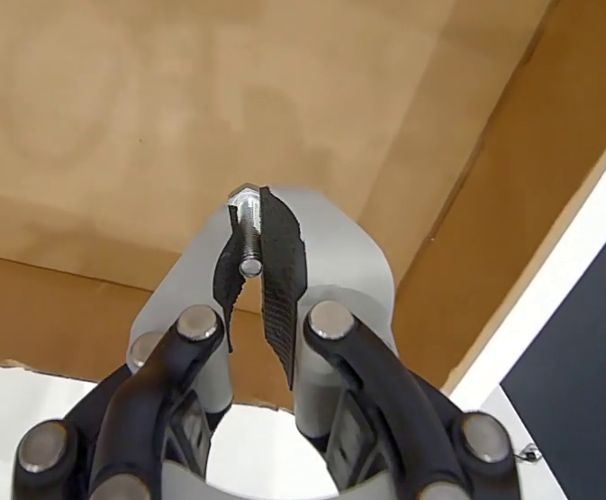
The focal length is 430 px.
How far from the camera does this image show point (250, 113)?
0.625 feet

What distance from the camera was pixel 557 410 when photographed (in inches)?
35.35

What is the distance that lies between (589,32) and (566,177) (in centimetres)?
5.8

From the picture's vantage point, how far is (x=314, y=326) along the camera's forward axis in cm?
8.6

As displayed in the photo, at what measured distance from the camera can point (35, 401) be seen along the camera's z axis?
280mm

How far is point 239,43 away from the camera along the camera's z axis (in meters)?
0.174

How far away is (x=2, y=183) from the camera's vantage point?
0.195m

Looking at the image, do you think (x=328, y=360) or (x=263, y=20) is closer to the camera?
(x=328, y=360)

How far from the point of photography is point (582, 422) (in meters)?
0.841

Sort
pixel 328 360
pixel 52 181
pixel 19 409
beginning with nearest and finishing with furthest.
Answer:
pixel 328 360 < pixel 52 181 < pixel 19 409

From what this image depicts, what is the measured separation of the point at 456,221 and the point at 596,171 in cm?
7.4

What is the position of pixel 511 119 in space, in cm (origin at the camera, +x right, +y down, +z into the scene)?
(9.3, -5.9, 19.4)

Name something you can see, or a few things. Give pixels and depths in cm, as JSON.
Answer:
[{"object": "small silver threaded bolt", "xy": [251, 252], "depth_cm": 12.5}]

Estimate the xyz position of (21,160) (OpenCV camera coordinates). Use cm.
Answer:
(-13.1, -4.0, 19.0)

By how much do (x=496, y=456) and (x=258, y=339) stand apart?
6.69 inches

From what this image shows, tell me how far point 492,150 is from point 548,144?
33mm

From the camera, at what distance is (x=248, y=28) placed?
0.563 feet

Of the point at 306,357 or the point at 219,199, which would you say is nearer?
the point at 306,357
